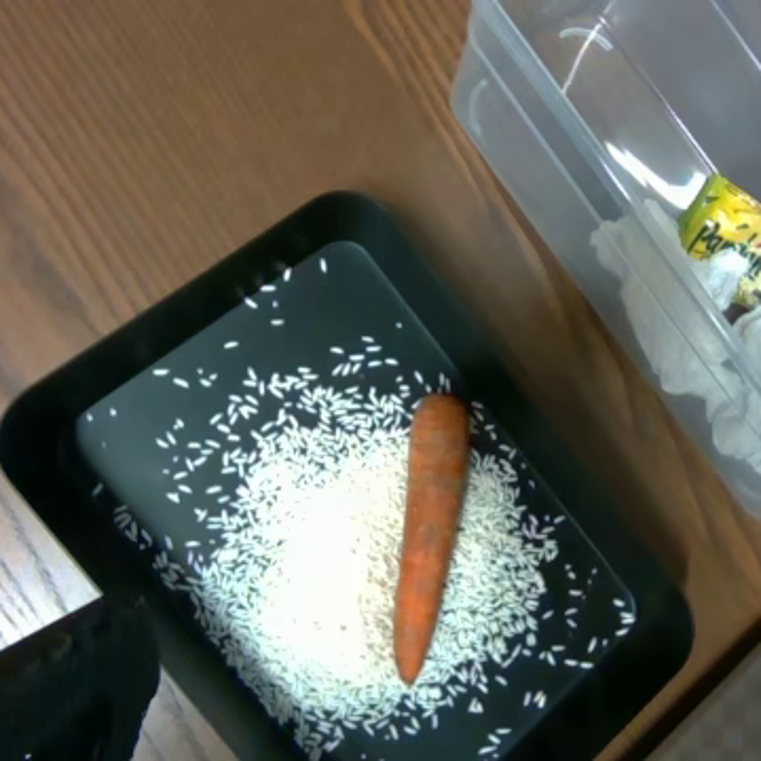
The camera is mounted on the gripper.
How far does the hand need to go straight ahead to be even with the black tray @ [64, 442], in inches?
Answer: roughly 7.3in
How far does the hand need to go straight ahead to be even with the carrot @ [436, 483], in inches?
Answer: roughly 7.4in
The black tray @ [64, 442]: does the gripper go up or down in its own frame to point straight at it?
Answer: down
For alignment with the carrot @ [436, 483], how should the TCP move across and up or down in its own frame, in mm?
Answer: left: 18mm, down: 105mm
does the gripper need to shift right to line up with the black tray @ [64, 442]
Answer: nope
